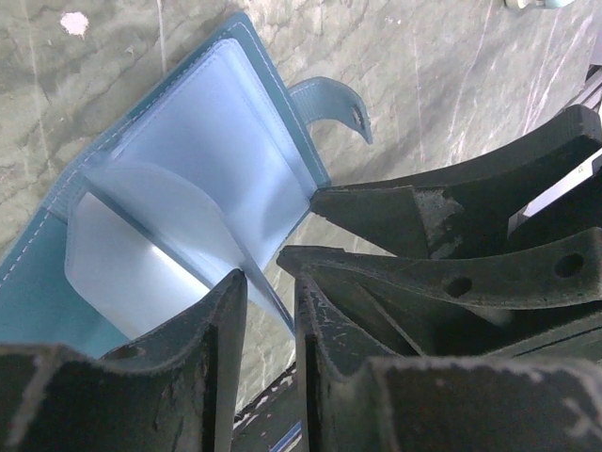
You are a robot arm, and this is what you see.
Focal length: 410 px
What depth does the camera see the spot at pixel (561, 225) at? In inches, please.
5.9
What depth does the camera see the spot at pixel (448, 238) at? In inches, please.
7.6
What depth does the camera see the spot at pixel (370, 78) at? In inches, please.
8.5
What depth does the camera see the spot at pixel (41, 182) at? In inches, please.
5.0
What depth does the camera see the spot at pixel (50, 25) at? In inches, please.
4.5
